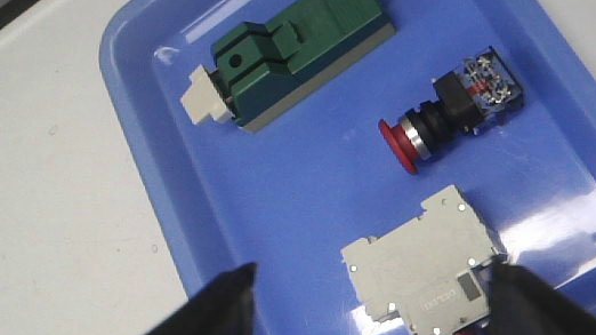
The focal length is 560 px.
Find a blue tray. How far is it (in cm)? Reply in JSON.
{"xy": [572, 193], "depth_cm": 30.5}
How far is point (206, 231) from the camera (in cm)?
36.5
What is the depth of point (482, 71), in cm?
30.4
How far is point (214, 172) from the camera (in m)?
0.384
